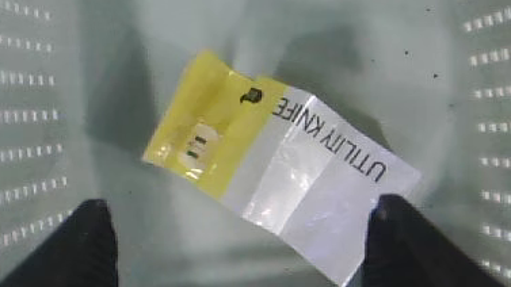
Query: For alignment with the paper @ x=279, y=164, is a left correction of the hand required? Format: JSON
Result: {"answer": false}
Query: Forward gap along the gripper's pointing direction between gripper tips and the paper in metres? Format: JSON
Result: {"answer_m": 0.061}
